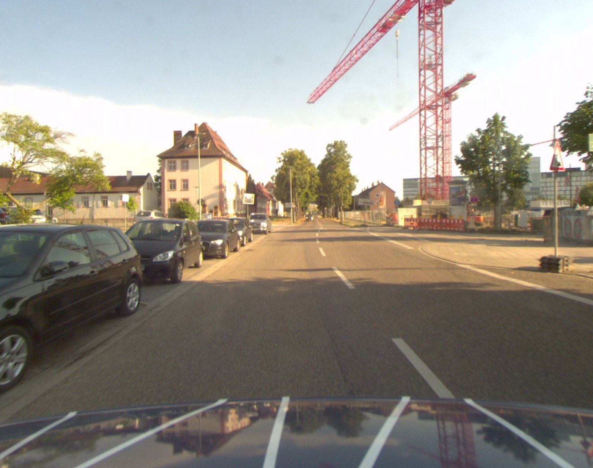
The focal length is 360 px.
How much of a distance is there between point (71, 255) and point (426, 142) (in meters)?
39.4

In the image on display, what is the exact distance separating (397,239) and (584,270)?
11.0 meters

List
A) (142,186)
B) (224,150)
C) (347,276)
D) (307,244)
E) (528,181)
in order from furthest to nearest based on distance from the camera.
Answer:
(224,150), (142,186), (528,181), (307,244), (347,276)

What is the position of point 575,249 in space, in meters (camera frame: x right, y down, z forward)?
(10.91, 0.58, 14.29)

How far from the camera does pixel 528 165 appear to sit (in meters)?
27.9

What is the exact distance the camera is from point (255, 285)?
28.2ft

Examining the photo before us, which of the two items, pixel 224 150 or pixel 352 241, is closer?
pixel 352 241

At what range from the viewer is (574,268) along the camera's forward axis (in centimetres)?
951

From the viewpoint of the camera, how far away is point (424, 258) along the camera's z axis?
12.1 meters

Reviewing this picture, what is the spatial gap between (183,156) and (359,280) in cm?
5741

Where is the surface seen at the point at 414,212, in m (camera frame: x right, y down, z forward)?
(11.03, -1.99, 33.48)

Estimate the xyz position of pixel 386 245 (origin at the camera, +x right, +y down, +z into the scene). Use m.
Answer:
(4.17, 0.53, 16.64)

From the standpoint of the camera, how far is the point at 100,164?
50.1 ft

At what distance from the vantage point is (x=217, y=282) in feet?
29.7

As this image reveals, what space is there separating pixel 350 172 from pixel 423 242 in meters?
48.6

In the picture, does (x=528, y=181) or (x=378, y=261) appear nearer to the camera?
(x=378, y=261)

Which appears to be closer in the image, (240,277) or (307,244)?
(240,277)

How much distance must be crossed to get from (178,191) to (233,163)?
12.6 meters

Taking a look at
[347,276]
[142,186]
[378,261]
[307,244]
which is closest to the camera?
[347,276]

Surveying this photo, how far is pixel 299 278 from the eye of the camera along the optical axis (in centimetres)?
932

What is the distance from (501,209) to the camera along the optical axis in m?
28.2

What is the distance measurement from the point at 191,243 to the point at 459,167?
26826 millimetres

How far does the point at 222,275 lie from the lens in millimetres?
10039
